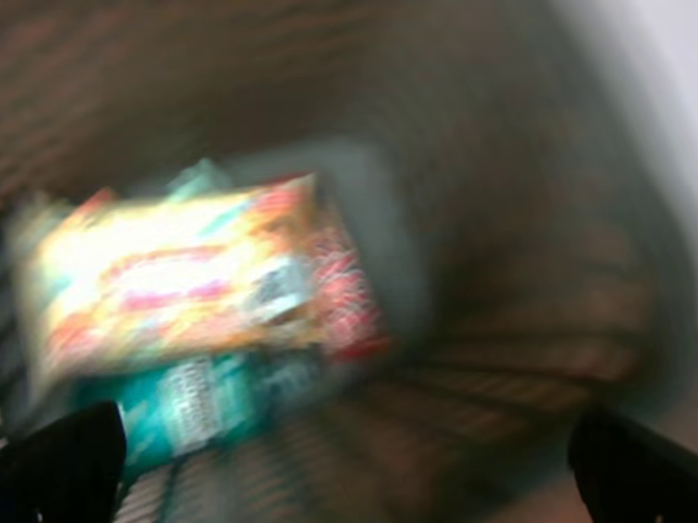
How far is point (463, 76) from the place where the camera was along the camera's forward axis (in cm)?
30.7

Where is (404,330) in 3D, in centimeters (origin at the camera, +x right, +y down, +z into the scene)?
(5.3, 6.5, 44.9)

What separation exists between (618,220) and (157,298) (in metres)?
0.341

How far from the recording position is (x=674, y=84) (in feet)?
1.618

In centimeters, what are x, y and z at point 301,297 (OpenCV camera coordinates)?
(-4.3, 3.2, 43.2)

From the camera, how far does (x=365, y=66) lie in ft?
1.196

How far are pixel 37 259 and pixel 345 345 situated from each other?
0.265 metres

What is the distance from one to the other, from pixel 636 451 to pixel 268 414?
0.341 meters

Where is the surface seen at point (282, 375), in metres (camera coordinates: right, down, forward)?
(-0.056, 0.097, 0.401)

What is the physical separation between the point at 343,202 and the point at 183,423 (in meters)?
0.244

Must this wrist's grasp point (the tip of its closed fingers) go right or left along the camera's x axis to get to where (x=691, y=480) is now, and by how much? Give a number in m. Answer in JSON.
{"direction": "right", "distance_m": 0.049}

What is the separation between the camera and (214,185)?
0.432 metres

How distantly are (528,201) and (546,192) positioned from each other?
0.048 feet

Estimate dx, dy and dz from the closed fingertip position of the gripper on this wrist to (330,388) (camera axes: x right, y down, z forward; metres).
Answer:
(-0.014, 0.077, 0.315)

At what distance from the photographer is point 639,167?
9.68 inches

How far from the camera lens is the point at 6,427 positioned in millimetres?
346

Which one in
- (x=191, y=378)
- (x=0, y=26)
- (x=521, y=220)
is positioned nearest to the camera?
(x=0, y=26)

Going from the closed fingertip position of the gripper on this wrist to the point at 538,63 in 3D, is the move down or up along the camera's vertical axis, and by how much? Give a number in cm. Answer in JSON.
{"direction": "up", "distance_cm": 14.7}

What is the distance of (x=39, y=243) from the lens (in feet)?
1.224

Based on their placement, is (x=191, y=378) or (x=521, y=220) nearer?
(x=521, y=220)

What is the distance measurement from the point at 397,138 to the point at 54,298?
0.308 meters

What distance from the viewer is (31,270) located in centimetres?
37.3

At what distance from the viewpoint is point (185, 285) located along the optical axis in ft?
1.331

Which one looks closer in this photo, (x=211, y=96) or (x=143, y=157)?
(x=211, y=96)

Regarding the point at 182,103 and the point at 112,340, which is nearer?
the point at 182,103

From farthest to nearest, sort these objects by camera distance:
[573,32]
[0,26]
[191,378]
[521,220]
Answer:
[191,378]
[521,220]
[573,32]
[0,26]

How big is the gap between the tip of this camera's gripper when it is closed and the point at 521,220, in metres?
0.248
